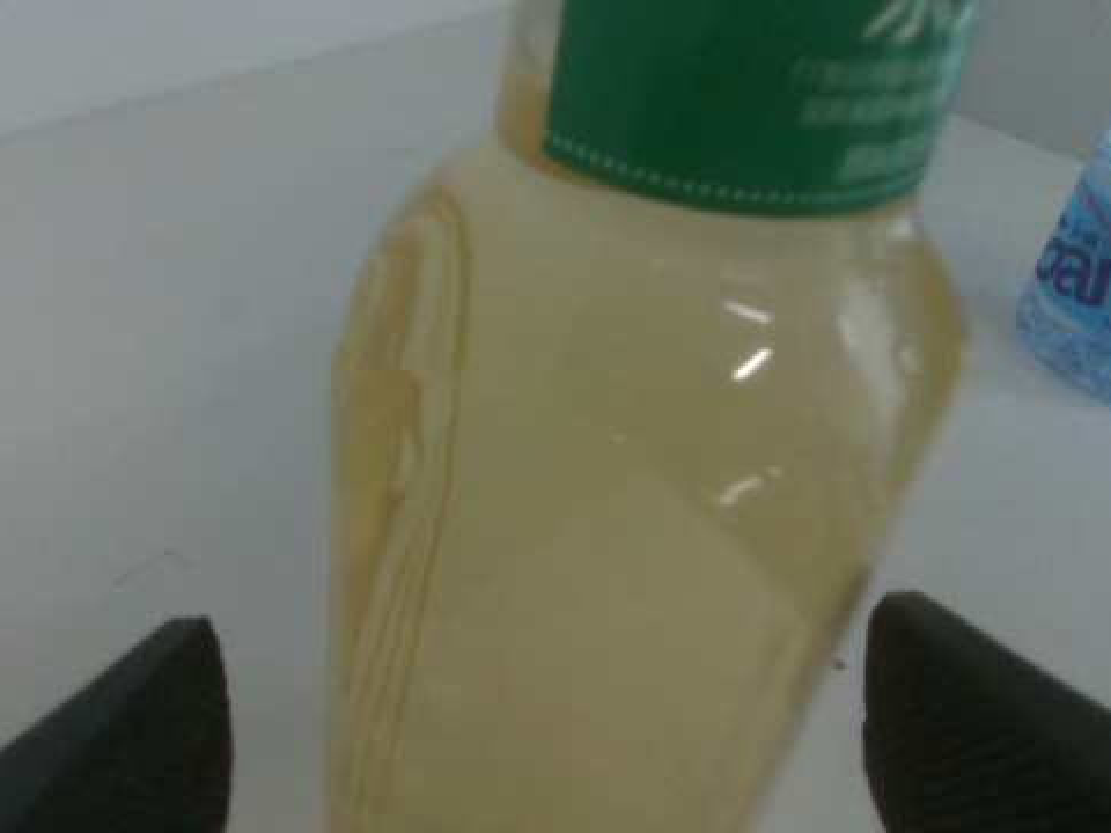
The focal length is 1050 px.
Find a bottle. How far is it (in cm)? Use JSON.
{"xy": [605, 473], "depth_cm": 30.1}
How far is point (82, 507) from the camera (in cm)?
26.2
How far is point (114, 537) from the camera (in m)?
0.256
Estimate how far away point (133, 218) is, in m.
0.385
